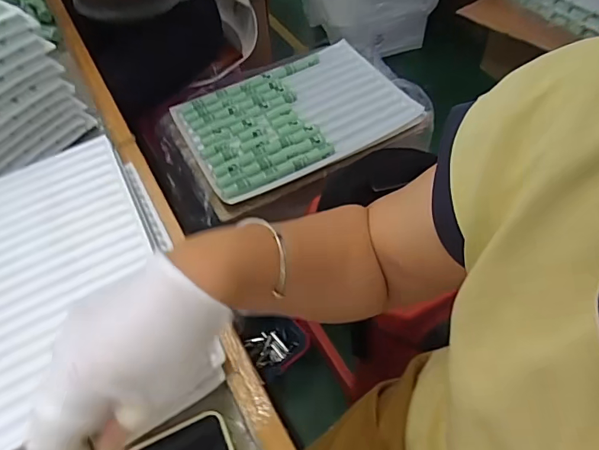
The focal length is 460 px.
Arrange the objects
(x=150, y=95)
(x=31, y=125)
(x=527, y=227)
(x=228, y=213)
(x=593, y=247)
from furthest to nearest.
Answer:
(x=150, y=95)
(x=228, y=213)
(x=31, y=125)
(x=527, y=227)
(x=593, y=247)

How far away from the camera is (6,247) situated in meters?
0.472

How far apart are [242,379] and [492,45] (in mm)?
1845

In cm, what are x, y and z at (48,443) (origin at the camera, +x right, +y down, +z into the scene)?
(-12.1, 10.5, 22.0)

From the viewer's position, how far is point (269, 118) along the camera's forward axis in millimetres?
960

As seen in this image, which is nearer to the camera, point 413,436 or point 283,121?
point 413,436

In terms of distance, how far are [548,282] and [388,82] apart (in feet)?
2.857

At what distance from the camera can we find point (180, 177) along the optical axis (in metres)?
1.011

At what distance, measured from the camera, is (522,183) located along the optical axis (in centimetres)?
23.1

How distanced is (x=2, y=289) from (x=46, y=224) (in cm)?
8.0

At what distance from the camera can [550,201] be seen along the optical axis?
218mm

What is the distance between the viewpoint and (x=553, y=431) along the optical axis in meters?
0.225

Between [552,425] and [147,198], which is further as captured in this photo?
[147,198]

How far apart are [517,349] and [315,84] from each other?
0.879m

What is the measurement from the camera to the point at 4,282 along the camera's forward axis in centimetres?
44.6

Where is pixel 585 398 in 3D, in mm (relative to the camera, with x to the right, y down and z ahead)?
(132, 80, 211)

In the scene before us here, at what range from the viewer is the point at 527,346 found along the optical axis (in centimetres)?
23.3

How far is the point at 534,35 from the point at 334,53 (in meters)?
0.665

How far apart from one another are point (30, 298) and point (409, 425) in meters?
0.379

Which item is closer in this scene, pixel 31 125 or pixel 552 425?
pixel 552 425

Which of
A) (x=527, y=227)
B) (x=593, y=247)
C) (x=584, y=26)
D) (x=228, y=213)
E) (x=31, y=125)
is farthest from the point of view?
(x=584, y=26)

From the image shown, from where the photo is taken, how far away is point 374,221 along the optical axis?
1.222 feet

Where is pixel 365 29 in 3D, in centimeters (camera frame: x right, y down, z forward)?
(24.8, -73.5, 171.8)
